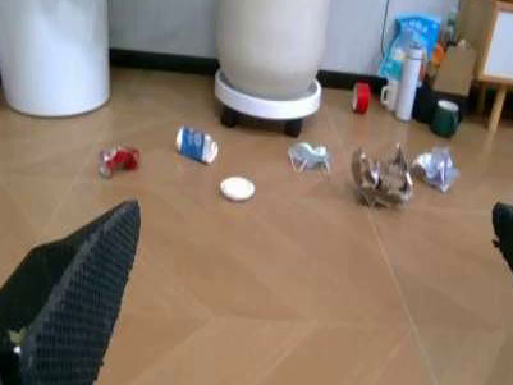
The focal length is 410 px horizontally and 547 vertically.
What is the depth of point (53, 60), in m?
1.33
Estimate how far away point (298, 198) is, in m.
1.18
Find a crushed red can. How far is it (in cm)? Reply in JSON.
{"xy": [120, 157], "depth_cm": 116.0}
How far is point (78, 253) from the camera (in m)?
0.08
